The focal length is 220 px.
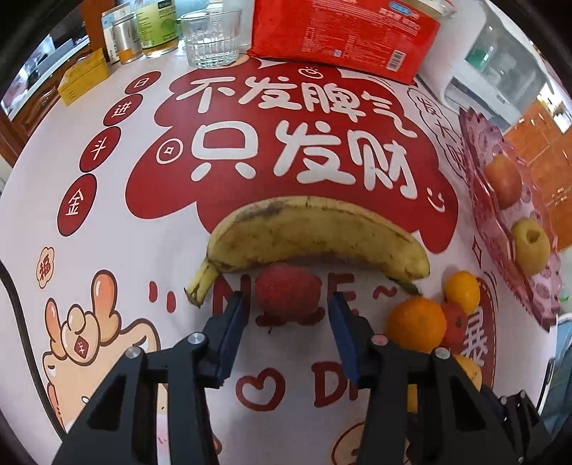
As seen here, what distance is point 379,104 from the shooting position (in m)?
0.225

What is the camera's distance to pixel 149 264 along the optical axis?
0.415 feet

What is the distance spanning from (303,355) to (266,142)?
0.164 metres

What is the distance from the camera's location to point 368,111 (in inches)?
8.39

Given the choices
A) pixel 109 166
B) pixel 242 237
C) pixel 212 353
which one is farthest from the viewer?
pixel 109 166

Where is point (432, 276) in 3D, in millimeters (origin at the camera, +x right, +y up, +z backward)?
(121, -28, -150)

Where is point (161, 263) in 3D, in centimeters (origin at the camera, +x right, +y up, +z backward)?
(-8.1, -1.4, -12.8)

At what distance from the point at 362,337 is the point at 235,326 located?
0.055m

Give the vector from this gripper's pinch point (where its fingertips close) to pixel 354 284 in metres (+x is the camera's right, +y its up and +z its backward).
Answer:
(0.046, 0.007, -0.009)

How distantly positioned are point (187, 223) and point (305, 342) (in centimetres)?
10.9

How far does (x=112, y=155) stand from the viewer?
152mm

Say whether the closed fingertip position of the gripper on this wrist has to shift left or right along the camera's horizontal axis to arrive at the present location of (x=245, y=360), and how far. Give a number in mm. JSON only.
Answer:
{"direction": "left", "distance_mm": 23}

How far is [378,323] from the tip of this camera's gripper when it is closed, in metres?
0.067

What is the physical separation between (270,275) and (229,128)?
14.1 centimetres

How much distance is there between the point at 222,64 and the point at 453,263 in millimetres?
361

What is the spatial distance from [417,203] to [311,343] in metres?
0.152

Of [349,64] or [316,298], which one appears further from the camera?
[349,64]

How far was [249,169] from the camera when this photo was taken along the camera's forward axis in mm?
160

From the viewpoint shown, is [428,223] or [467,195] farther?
[467,195]

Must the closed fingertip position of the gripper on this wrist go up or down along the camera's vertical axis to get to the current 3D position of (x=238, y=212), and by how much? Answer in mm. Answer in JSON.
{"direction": "up", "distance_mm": 51}

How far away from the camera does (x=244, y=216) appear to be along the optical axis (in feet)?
0.371

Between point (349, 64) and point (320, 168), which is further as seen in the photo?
point (349, 64)

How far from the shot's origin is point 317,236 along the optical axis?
0.375 ft

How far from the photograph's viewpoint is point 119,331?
108mm

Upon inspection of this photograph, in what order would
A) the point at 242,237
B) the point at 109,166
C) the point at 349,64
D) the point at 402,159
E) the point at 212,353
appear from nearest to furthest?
1. the point at 212,353
2. the point at 242,237
3. the point at 109,166
4. the point at 402,159
5. the point at 349,64

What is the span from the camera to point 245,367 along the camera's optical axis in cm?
11.4

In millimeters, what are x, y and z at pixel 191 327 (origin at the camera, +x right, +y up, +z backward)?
(-56, -51, -118)
